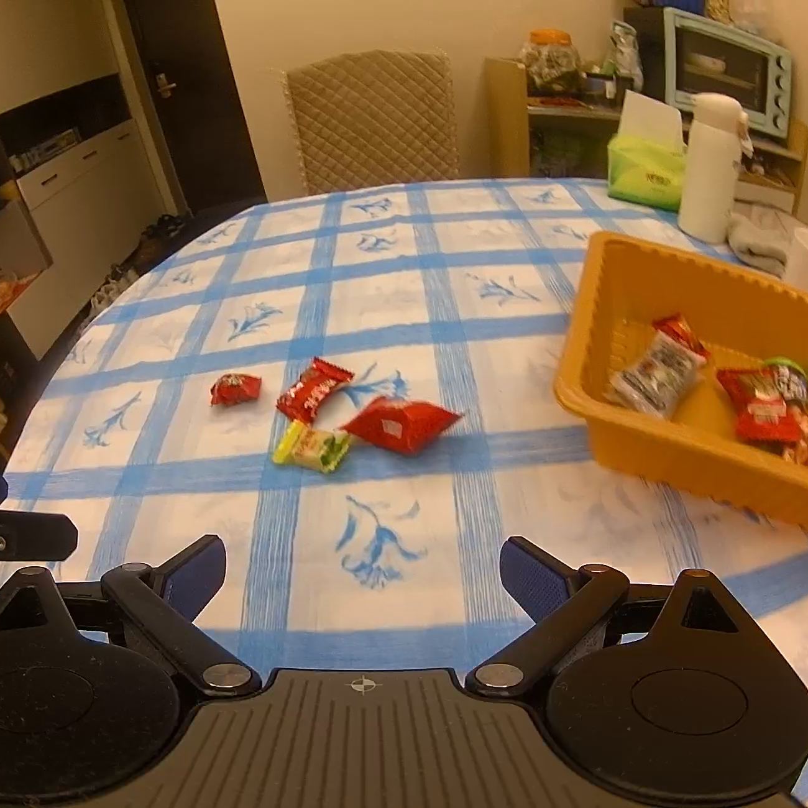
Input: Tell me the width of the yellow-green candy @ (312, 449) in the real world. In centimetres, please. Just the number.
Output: 2.5
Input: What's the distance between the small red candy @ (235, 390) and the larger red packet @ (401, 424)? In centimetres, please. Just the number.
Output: 13.2
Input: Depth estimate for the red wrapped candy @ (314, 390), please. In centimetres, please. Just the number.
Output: 30.9
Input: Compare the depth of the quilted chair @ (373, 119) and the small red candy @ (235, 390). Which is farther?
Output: quilted chair
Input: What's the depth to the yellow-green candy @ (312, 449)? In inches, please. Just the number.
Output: 10.9
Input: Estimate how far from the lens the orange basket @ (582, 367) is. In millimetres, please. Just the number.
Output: 214
